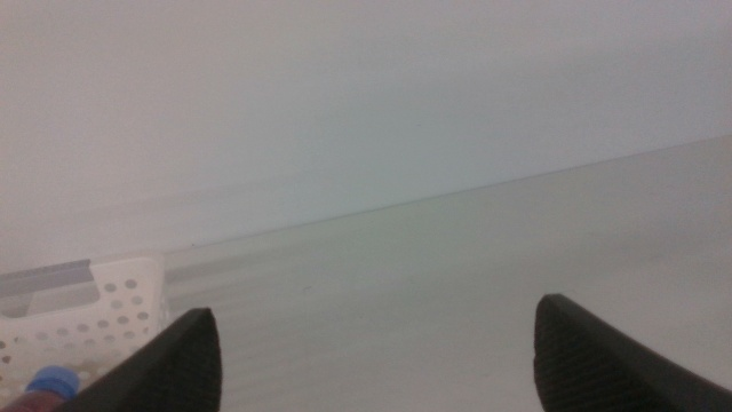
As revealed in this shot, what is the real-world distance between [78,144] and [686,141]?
81.8 cm

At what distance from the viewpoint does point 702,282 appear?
21.60 inches

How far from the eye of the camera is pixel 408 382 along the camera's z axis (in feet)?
1.55

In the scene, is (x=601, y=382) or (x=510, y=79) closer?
(x=601, y=382)

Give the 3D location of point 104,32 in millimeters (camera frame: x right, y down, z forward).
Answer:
(-256, -170, 510)

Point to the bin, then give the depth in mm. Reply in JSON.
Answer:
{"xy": [104, 309], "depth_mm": 415}

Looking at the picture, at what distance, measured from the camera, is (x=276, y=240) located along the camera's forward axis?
68.1 cm

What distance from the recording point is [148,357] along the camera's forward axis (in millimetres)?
92

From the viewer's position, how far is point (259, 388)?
48.5 centimetres

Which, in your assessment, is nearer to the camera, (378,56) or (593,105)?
(378,56)

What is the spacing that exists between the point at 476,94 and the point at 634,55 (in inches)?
8.55

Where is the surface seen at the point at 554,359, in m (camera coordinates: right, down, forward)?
(0.040, 0.032, 0.110)

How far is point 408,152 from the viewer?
664mm

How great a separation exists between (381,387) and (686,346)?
11.16 inches

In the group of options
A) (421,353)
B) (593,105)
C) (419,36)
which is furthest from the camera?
(593,105)

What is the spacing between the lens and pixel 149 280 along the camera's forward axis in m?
0.41

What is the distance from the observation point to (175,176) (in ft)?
2.00

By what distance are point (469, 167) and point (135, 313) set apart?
17.73 inches
